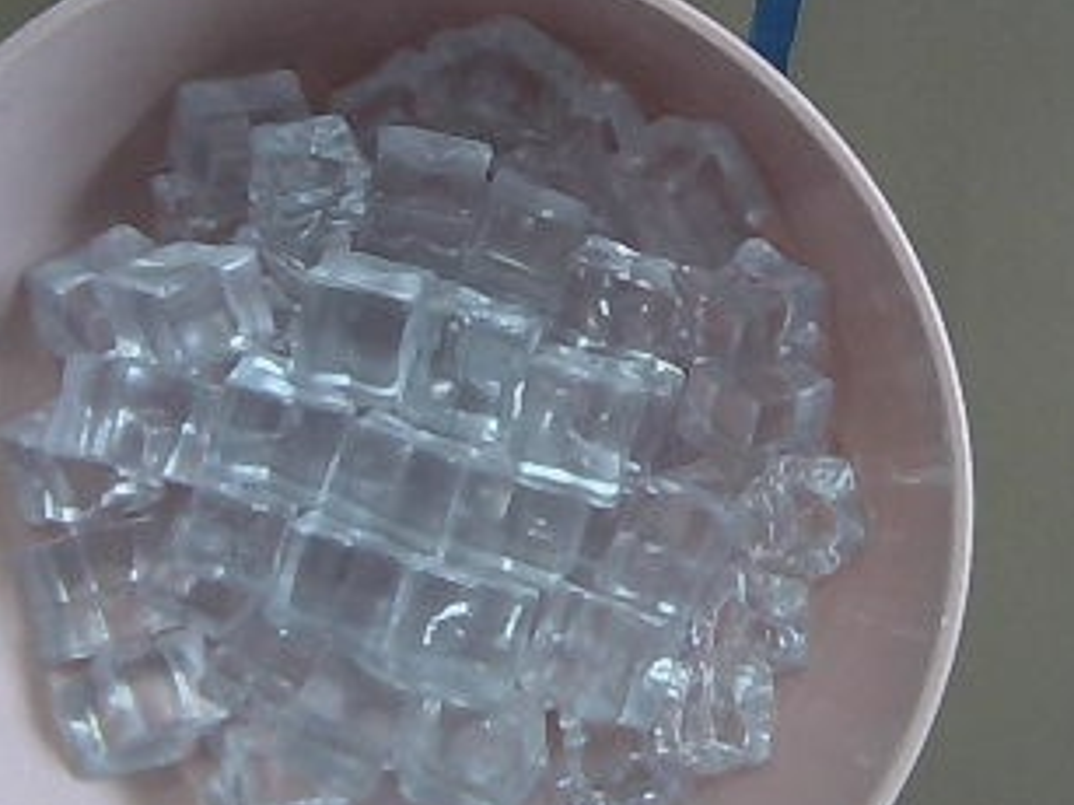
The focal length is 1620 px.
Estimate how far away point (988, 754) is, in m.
0.373
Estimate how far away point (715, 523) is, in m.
0.326
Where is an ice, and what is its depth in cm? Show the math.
Pixel: (131, 712)
Endpoints: (60, 730), (198, 689)
Span in pixels = √((198 − 60)² + (730 − 689)²) = 144 px
Actual span ≈ 2.7 cm
Depth = focal length × actual span / span in pixels = 1620 × 2.7 / 144 = 30.4 cm
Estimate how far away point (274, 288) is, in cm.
31.5
